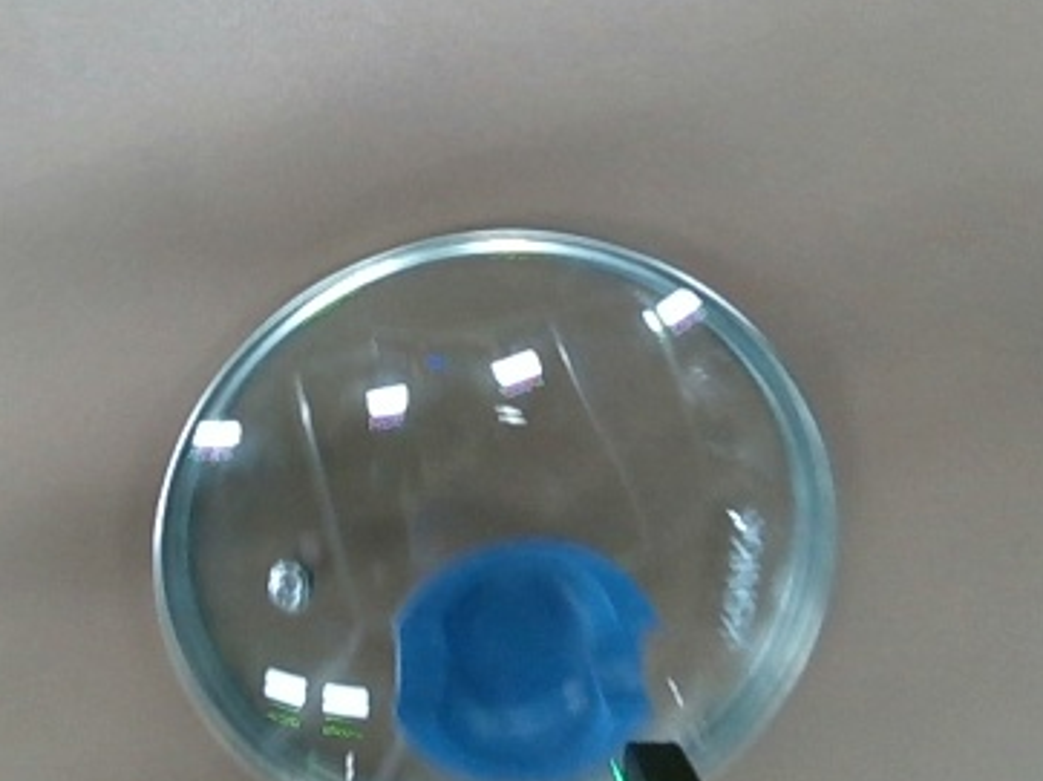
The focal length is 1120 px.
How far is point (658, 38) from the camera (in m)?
0.254
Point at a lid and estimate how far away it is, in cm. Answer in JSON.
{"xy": [497, 517], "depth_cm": 28.5}
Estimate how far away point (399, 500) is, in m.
0.283
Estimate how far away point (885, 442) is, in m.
0.285
